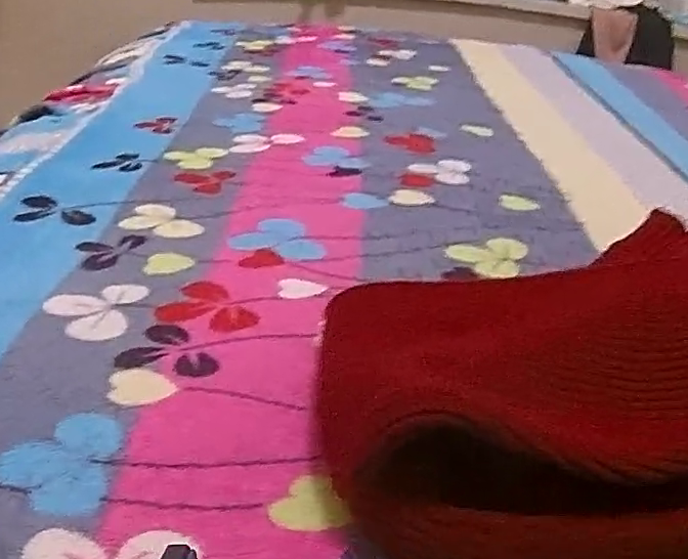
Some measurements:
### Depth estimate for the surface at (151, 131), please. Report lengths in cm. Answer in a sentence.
Measured from the camera, the surface at (151, 131) is 83.0 cm away.

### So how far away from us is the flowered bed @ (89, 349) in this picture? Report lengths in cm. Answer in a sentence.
Looking through the camera, the flowered bed @ (89, 349) is about 44.4 cm away.

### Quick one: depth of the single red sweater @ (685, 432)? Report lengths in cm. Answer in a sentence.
From the lens, the single red sweater @ (685, 432) is about 31.4 cm away.

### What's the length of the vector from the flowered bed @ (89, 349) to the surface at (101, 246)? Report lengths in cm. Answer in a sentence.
The distance separating the flowered bed @ (89, 349) and the surface at (101, 246) is roughly 14.7 cm.

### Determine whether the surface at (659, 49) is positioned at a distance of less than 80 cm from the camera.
Nope.

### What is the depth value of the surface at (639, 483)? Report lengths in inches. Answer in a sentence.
The surface at (639, 483) is at a depth of 11.8 in.

